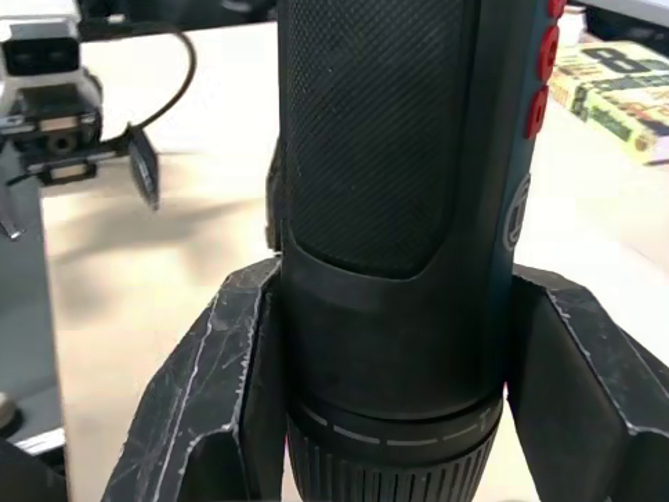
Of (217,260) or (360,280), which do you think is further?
(217,260)

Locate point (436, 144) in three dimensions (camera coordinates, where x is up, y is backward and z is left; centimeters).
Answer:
(1.3, -6.4, -1.2)

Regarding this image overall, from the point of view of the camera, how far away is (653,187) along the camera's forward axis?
17.94 inches

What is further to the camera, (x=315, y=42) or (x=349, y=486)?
(x=349, y=486)

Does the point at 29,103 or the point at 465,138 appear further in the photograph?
the point at 29,103

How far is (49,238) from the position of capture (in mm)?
398

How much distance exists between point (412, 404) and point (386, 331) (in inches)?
0.51

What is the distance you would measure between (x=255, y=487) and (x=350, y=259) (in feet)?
0.095

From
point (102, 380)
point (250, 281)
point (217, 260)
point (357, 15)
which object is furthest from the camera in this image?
point (217, 260)

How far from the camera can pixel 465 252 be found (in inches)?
2.74

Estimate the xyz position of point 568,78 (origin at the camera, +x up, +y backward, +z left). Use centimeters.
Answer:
(19.0, -58.0, -25.9)

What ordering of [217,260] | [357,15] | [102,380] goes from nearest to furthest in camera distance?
[357,15]
[102,380]
[217,260]

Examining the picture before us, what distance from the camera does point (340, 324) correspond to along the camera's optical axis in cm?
7.6

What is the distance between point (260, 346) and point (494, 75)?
0.043 metres

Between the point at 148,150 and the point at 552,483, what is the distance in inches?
13.90

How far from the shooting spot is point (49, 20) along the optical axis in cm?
32.7

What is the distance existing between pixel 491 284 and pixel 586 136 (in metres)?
0.526

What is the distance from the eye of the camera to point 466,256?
0.070m

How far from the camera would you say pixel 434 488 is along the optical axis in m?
0.086

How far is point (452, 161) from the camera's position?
0.064m

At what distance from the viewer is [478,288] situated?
0.240 feet

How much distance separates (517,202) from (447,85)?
0.066ft

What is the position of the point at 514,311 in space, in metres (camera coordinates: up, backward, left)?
(-0.009, -0.085, -0.028)
